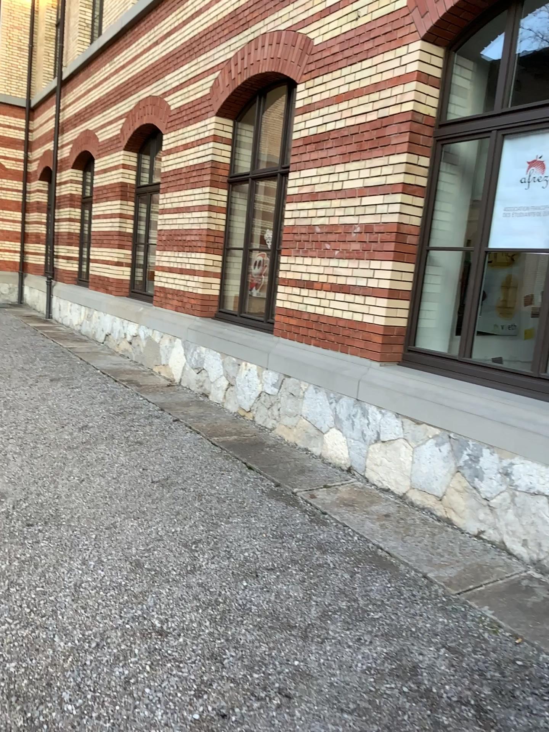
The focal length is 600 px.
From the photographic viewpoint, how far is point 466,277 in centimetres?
435

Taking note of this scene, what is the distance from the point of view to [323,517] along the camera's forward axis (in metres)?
3.89

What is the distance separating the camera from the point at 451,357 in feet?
14.7

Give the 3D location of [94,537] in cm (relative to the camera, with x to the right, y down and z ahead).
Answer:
(-100, 100, 337)

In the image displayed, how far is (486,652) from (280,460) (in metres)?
2.51

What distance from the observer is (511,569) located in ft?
11.0

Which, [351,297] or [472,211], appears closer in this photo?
[472,211]

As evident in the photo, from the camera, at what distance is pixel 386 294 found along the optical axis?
15.4ft

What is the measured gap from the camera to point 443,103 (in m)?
4.43

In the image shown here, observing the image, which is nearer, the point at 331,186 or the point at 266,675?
the point at 266,675

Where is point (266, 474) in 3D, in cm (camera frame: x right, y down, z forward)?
(-6, 89, 461)

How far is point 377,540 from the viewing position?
361cm

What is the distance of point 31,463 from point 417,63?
407 centimetres

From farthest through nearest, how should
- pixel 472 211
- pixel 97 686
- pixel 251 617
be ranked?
pixel 472 211 → pixel 251 617 → pixel 97 686

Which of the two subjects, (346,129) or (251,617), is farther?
(346,129)

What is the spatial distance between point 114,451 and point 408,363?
242 cm

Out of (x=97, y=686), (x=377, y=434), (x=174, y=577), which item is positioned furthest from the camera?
(x=377, y=434)

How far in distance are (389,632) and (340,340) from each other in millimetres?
2628

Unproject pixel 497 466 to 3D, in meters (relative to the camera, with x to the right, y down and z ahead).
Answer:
(1.35, 0.65, 3.65)

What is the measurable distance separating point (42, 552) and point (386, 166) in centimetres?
357

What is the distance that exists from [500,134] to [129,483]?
11.4ft

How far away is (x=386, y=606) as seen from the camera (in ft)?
9.55

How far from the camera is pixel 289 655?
2.48m
